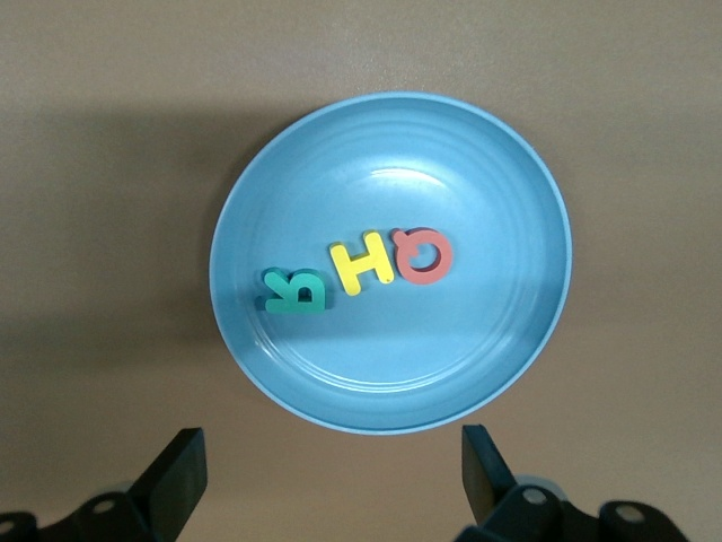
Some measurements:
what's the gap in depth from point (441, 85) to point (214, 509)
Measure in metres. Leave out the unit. 0.081
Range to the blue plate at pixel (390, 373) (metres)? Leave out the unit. 0.277
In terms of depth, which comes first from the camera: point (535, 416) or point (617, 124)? point (617, 124)
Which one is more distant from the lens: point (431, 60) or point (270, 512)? point (270, 512)
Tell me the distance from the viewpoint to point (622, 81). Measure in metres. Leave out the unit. 0.236
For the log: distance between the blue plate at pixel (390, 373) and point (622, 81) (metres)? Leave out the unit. 0.212
